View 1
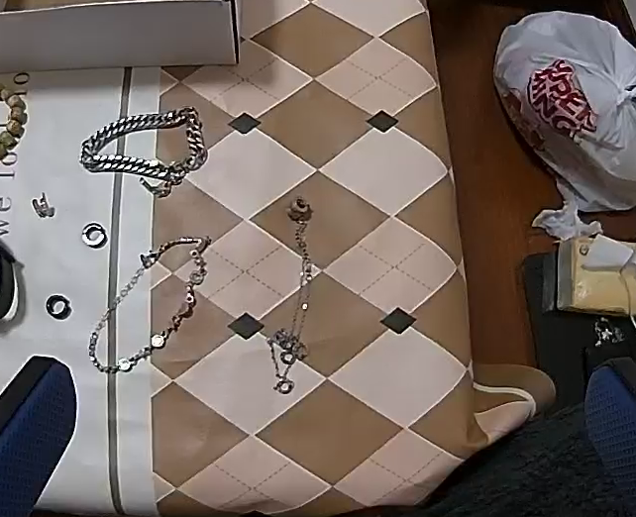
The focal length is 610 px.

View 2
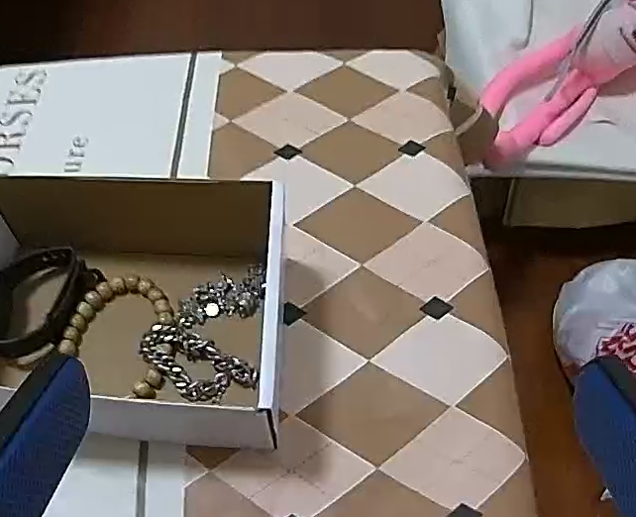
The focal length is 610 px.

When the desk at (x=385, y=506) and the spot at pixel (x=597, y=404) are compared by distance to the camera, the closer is the spot at pixel (x=597, y=404).
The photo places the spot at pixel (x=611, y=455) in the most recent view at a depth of 94 millimeters.
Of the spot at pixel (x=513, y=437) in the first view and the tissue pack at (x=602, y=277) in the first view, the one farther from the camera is the tissue pack at (x=602, y=277) in the first view.
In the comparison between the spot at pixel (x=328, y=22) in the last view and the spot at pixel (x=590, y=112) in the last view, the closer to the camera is the spot at pixel (x=590, y=112) in the last view.
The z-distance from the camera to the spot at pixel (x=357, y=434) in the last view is 304 millimeters.
